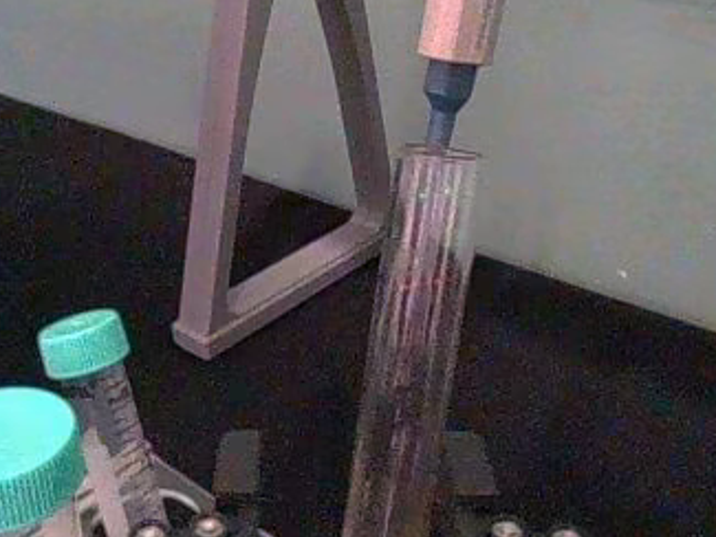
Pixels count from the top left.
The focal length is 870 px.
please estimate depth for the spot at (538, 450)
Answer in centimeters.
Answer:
36.8 cm from the camera.
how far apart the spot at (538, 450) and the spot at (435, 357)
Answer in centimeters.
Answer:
It's about 20.6 cm.
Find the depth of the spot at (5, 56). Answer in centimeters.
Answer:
The spot at (5, 56) sits about 77.3 cm away.
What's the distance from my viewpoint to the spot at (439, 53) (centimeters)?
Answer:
Its depth is about 28.9 cm.
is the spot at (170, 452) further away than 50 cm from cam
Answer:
No
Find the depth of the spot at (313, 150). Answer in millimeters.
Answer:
Looks like 579 mm.
